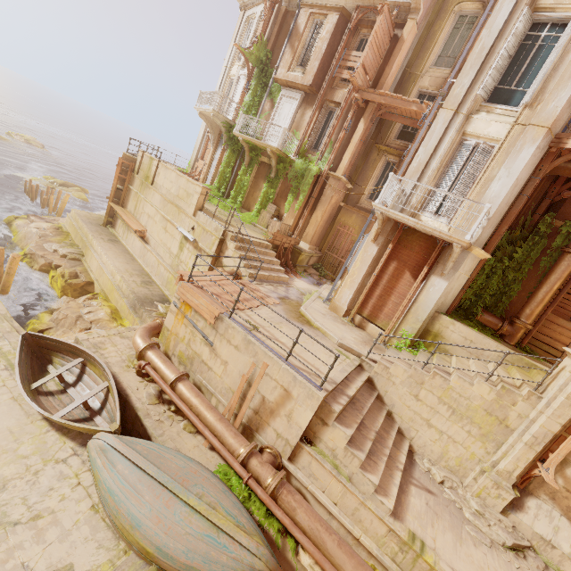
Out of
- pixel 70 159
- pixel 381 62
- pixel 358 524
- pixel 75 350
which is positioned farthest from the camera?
pixel 70 159

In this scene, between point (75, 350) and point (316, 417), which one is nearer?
point (316, 417)

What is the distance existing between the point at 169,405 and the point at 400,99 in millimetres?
16184

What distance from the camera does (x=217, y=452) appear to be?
7.88 m

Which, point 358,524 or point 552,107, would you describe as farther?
point 552,107

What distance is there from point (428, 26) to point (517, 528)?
21218 mm

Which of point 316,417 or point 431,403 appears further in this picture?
point 431,403

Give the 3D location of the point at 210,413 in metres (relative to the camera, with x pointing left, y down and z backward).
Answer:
(1.95, 3.31, -7.38)

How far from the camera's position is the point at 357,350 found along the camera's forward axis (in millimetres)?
9328

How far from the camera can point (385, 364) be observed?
876 centimetres

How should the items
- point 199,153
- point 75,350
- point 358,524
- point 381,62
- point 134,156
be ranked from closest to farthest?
point 358,524, point 75,350, point 381,62, point 134,156, point 199,153

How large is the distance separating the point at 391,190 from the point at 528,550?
415 inches

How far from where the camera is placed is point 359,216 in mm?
17000

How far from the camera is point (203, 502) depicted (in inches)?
221

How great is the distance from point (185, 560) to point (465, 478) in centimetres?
719

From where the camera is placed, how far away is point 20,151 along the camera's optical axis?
42500 mm

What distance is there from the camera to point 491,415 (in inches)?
292

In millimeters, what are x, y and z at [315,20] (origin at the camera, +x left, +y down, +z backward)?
(-1695, -15049, -16188)

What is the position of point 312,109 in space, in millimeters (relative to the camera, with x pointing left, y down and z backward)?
(-1574, -10193, -16516)

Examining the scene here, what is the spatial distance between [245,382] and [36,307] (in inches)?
551

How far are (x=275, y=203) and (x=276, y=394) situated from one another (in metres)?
13.8

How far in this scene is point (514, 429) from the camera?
7188mm

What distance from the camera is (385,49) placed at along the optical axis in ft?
48.2
